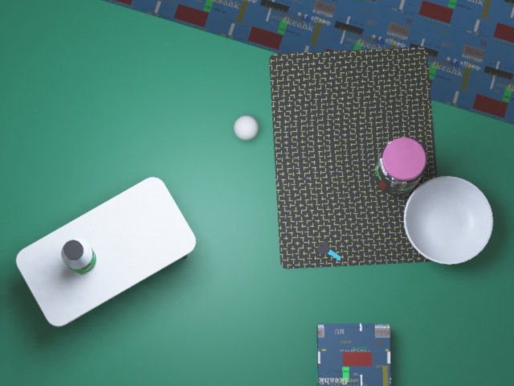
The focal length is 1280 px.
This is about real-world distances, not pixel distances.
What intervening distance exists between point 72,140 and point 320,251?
470 millimetres

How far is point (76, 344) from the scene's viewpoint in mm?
2143

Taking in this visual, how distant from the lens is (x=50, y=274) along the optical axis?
2.069m

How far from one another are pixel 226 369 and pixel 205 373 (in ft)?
0.116

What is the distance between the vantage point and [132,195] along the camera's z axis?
6.878ft

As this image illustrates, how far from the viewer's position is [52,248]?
6.817 feet

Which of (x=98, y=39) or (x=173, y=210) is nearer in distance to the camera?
(x=173, y=210)

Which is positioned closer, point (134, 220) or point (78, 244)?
point (78, 244)

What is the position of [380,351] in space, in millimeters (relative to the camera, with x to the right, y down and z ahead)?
(204, 261, 2114)

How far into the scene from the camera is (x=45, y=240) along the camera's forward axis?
2.080 m

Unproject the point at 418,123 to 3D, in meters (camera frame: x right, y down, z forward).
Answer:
(0.282, -0.121, 2.222)

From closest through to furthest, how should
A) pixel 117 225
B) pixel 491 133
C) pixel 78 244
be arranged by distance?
pixel 78 244
pixel 117 225
pixel 491 133

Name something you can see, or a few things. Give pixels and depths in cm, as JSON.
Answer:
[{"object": "jar", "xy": [400, 166], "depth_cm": 207.4}, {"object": "key", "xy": [327, 250], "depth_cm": 217.3}]

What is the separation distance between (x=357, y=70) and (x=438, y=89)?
760 millimetres

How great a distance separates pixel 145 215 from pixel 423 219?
47.6 cm

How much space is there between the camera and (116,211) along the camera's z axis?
209.1 cm

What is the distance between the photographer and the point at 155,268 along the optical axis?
2.073 metres

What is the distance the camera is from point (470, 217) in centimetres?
218.3
